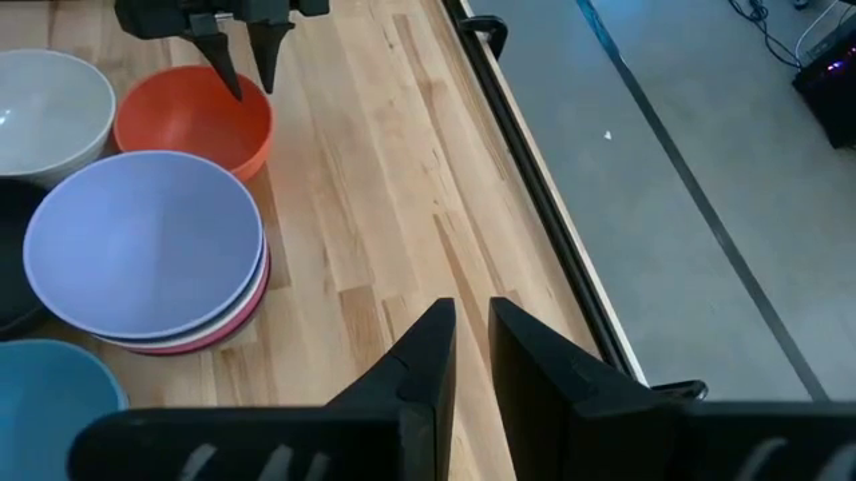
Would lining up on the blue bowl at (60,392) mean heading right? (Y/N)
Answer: N
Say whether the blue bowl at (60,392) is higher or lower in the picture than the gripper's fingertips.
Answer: lower
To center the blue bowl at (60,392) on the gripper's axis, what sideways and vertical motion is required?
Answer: left: 0.330 m and down: 0.191 m
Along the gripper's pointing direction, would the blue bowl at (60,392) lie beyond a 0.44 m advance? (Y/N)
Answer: N
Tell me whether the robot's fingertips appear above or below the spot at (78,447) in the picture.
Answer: above
